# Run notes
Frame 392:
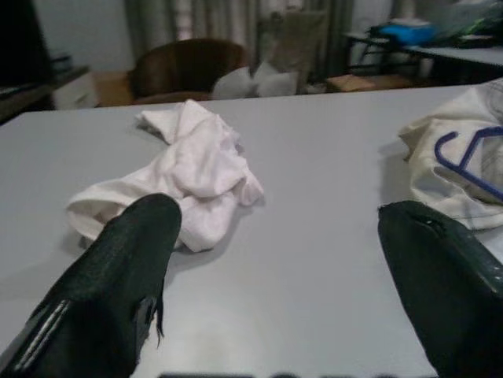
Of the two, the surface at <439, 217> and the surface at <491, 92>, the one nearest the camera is the surface at <439, 217>.
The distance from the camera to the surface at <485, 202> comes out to 0.329m.
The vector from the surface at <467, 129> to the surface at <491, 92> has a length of 0.167m.
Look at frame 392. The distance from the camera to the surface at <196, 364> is 0.204m.
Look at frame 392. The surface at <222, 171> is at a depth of 0.359m.
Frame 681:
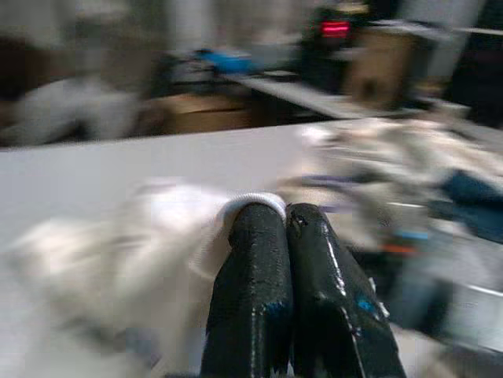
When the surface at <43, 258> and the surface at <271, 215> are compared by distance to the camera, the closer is the surface at <271, 215>.
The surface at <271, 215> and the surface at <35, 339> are 0.298m apart.
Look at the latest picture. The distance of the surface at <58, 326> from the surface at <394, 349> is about 0.316m.
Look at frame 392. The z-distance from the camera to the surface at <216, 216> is 0.315m.
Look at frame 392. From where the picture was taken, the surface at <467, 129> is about 0.338m away.
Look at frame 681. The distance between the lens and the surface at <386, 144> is 0.579m.
